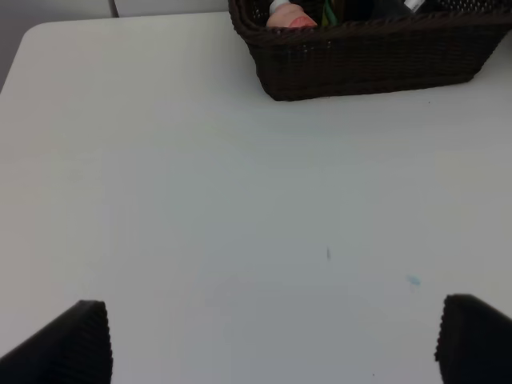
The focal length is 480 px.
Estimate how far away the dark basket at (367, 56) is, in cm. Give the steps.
True span ≈ 23.7 cm
Edges: (249, 50), (493, 50)
Span in pixels = 493 - 249 = 244 px
Depth = focal length * true span / span in pixels = 480 * 23.7 / 244 = 46.6 cm
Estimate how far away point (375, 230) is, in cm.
41.9
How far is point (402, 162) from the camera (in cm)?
46.9
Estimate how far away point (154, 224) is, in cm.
42.5
